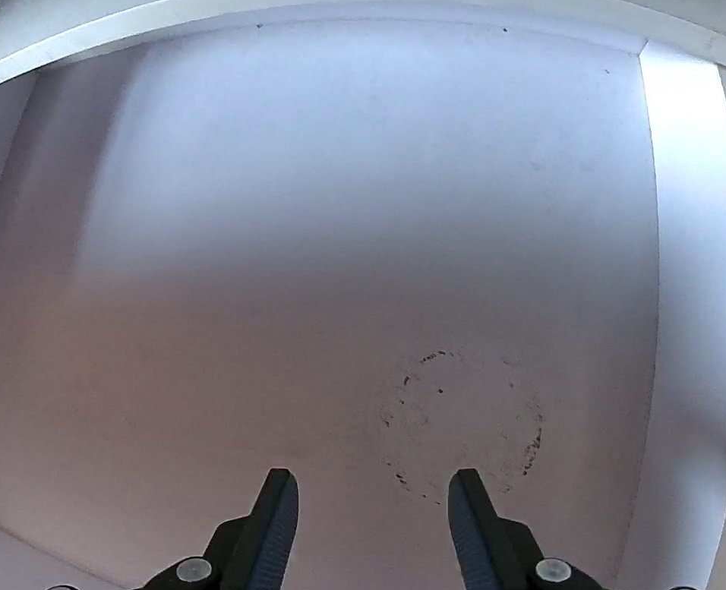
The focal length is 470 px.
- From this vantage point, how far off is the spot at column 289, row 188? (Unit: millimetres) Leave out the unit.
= 213
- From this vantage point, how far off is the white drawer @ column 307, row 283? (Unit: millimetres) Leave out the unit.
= 205
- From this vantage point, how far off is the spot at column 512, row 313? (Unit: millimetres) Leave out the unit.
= 192
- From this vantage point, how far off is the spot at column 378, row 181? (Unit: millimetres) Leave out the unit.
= 208
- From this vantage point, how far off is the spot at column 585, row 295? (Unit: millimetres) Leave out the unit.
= 189
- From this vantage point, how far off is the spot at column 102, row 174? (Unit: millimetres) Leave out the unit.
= 230
